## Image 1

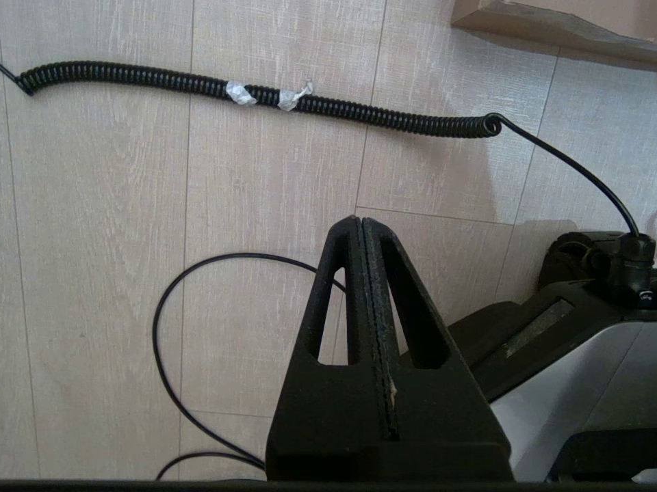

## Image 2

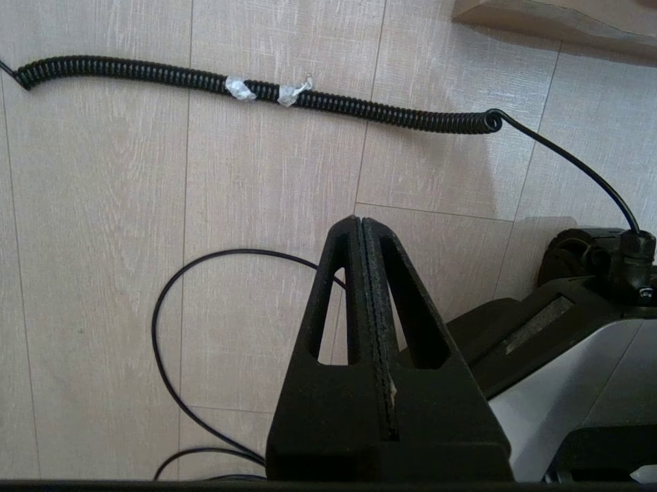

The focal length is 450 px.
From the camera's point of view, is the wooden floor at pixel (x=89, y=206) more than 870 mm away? no
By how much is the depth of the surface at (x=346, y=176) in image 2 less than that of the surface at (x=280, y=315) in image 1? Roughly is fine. 127 mm
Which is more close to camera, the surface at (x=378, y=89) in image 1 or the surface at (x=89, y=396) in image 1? the surface at (x=378, y=89) in image 1
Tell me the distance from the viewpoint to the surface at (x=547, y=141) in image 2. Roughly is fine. 404 mm
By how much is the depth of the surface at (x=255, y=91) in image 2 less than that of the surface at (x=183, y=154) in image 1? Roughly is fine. 101 mm
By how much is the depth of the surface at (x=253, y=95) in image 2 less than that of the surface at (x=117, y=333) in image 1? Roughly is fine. 163 mm
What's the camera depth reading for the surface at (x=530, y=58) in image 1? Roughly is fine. 441 mm
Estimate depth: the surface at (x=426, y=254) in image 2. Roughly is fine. 450 mm
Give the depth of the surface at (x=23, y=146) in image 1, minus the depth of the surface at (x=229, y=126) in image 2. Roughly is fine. 72 mm
